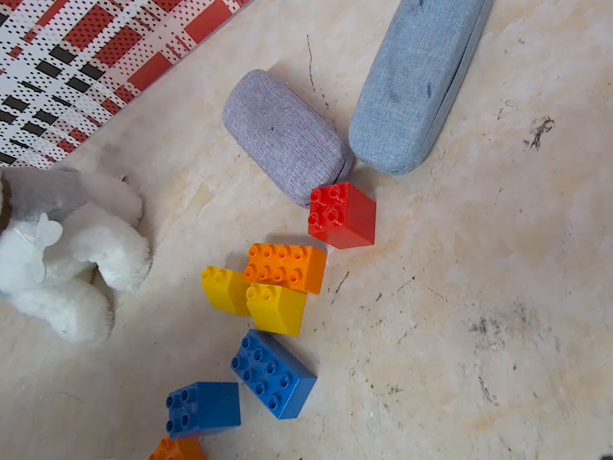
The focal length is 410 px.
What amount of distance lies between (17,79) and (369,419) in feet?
1.97

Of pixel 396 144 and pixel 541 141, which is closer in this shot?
pixel 541 141

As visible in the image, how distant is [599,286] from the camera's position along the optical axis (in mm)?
199

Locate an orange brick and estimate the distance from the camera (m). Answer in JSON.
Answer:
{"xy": [285, 269], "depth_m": 0.325}

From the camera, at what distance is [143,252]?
466 mm

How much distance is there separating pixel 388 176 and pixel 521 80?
0.11 m

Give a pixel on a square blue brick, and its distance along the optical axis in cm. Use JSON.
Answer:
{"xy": [204, 409], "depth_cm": 31.8}

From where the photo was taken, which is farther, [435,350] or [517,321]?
[435,350]

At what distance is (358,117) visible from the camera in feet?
1.00

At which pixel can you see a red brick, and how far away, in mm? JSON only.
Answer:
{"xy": [343, 215], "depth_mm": 282}

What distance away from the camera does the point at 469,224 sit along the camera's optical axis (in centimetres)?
25.9

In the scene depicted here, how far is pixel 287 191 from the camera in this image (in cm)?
33.2

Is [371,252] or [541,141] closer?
[541,141]

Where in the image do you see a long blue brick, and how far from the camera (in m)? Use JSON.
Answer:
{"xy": [272, 374], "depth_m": 0.299}

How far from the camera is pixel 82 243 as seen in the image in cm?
43.7

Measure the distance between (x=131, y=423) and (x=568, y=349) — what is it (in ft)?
1.28

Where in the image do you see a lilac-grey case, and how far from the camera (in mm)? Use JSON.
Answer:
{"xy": [287, 137], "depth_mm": 340}

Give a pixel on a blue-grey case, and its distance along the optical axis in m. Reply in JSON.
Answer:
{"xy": [421, 60], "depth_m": 0.285}

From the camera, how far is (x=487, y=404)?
0.22 metres

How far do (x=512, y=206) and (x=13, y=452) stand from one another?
1.963 ft

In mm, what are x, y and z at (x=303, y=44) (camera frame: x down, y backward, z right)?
(-171, -432, 2)

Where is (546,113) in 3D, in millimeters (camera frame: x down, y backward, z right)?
(-72, -248, 157)

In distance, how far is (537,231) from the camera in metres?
0.23
